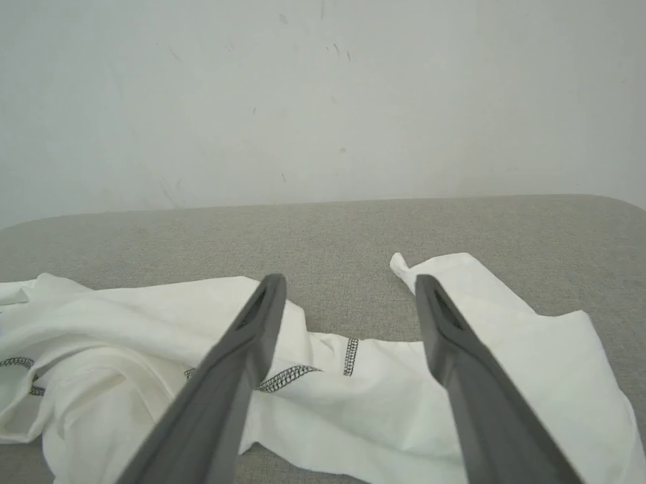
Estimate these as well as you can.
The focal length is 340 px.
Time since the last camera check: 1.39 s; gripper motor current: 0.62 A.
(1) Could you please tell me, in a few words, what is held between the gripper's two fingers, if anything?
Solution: Nothing appears to be held.
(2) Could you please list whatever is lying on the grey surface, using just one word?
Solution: Cloth
(3) What's the distance to the garment located at 341,385 from the camera position? Tell me briefly.
Solution: I'd estimate 199 mm.
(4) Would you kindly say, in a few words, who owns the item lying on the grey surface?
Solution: I can't tell from the photo.
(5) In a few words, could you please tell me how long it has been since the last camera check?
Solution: 1.39 s
